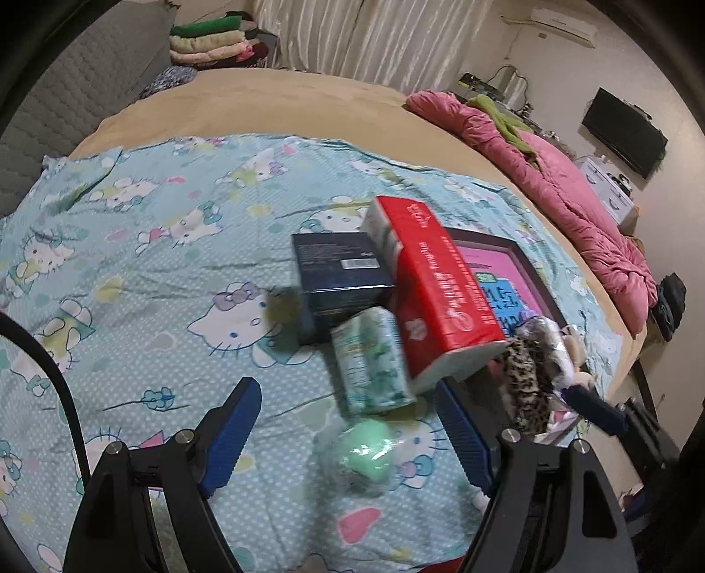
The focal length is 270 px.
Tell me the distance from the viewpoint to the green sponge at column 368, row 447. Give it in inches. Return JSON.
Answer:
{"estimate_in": 6.5}
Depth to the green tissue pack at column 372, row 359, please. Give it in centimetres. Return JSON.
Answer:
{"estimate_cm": 20.0}
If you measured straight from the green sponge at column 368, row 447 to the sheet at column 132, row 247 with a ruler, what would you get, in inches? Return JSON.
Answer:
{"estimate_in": 12.6}
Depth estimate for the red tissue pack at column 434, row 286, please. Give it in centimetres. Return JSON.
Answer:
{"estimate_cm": 19.6}
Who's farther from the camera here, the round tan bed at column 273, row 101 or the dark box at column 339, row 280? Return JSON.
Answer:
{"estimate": "round tan bed"}
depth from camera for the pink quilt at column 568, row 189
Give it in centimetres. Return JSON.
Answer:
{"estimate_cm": 68.7}
